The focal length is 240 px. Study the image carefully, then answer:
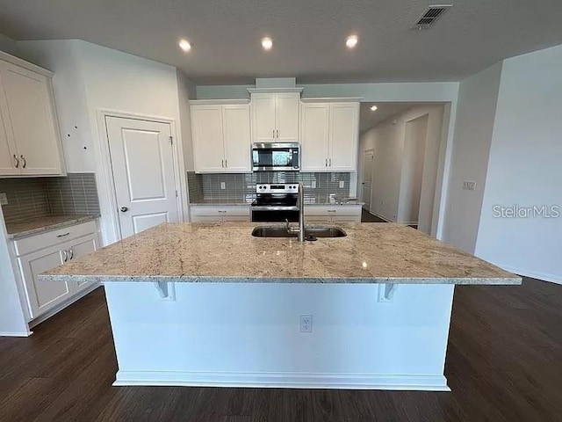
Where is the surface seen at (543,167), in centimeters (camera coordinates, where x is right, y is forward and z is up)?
(336, 304, 56)

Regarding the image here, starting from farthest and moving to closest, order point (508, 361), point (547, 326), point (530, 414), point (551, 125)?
point (551, 125)
point (547, 326)
point (508, 361)
point (530, 414)

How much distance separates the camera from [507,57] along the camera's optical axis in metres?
3.04

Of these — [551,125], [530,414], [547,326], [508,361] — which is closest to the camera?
[530,414]

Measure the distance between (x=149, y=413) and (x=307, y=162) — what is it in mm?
3427

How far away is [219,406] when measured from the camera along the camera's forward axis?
149 cm

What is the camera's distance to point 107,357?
1.89 metres

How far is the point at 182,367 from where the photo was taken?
1646mm

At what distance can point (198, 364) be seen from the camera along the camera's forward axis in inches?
64.5

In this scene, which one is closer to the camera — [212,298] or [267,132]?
[212,298]

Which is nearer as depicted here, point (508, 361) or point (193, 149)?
point (508, 361)

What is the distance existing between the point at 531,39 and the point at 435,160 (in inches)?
85.7

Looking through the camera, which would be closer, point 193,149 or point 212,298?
point 212,298

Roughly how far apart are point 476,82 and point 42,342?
606 centimetres

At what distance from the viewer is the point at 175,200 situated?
3562 mm

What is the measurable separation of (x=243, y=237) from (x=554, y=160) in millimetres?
3983

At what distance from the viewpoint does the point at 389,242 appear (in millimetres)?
1695

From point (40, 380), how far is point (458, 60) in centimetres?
535

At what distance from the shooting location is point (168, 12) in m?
2.15

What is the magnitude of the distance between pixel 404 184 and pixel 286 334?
5.41 meters

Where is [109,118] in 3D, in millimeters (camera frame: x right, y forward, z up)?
(-2066, 2859, 1115)

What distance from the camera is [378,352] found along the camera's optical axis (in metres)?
1.58

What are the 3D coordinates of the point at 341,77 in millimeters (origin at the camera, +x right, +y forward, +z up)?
(947, 3742, 2095)
